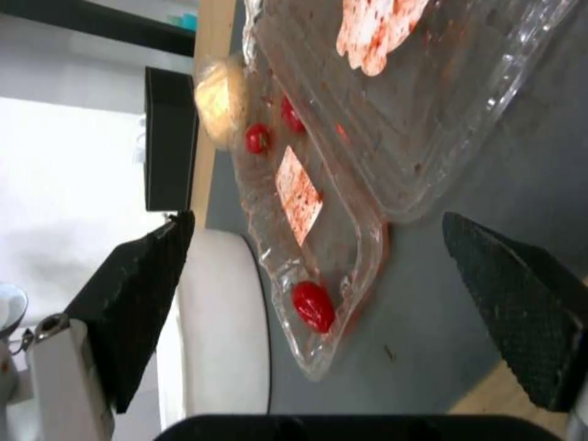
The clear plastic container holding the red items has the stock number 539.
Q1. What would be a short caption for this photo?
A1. Clear plastic trays between gripper fingers

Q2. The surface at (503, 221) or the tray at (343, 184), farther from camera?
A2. the tray at (343, 184)

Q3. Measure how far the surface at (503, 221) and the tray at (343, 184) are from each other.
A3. 8.9 centimeters

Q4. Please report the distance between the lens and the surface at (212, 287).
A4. 27.1 centimeters

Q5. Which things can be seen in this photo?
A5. There are clear plastic containers, small red items, red-stained pale pieces, a yellowish round item, a white object and black gripper fingers.

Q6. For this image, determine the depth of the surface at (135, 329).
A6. 8.2 centimeters

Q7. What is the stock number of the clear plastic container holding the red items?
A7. 539

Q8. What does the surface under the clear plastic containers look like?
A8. A dark grey flat surface

